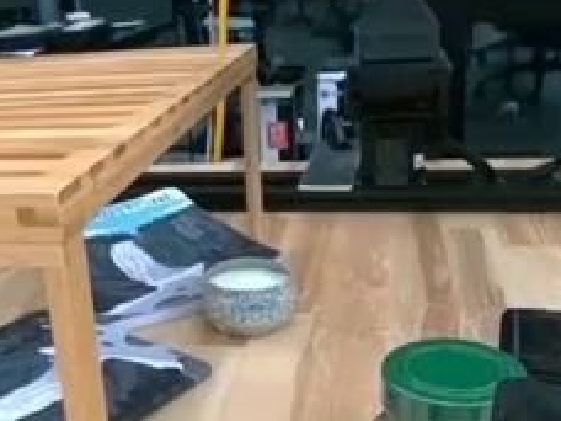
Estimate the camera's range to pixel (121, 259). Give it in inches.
22.3in
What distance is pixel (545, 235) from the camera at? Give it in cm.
67.7cm
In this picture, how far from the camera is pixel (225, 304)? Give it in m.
0.514m
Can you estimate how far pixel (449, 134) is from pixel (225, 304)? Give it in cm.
35.0cm
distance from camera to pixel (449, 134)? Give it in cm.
77.9cm
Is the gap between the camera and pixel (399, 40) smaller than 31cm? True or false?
False
